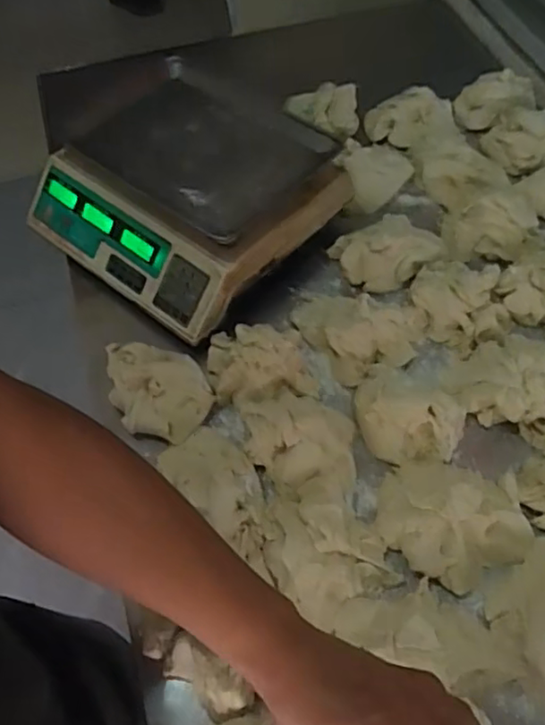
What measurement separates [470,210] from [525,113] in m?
0.211

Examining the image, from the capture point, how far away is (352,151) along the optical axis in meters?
0.931

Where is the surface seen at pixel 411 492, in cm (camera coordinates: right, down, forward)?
(14.4, 13.6, 63.1)

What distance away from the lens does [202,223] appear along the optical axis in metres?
0.771

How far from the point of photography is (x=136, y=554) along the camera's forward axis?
0.341 metres

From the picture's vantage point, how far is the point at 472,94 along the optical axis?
100.0cm

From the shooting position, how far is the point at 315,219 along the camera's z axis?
2.708 ft

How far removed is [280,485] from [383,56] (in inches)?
35.24

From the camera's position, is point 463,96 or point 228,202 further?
point 463,96

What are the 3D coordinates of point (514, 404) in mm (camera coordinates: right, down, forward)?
(267, 48, 676)

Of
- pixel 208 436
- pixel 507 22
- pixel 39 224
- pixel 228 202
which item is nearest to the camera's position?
pixel 208 436

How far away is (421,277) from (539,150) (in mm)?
308

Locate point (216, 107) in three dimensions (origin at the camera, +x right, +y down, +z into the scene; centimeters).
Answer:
(-7.8, -35.2, 88.7)

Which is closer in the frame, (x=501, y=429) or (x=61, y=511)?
(x=61, y=511)

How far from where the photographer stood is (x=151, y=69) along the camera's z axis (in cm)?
96.4

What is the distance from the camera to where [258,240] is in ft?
2.471

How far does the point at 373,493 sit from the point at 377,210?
1.514ft

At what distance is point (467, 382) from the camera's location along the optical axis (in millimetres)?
715

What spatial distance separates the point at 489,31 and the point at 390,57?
0.572ft

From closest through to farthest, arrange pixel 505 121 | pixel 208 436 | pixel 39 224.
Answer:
pixel 208 436, pixel 39 224, pixel 505 121

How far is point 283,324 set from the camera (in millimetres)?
803

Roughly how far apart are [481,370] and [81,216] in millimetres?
558

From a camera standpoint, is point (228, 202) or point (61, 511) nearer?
point (61, 511)
